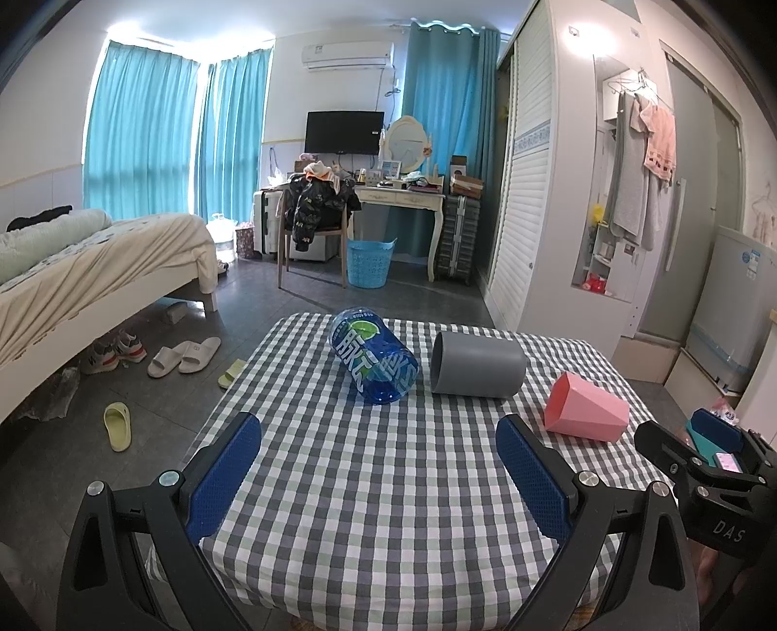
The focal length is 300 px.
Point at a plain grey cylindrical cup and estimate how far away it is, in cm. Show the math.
Location: (479, 364)
Endpoints: (476, 397), (481, 335)
Size in the image = sqrt((481 - 476)^2 + (397 - 335)^2) = 62 px
Actual size ≈ 7.0 cm
Depth = focal length * actual size / size in the image = 300 * 7.0 / 62 = 33.9 cm
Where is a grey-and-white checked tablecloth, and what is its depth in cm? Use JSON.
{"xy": [388, 485], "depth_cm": 22.4}
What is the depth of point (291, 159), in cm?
252.5
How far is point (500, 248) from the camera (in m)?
1.796
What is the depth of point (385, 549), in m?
0.171
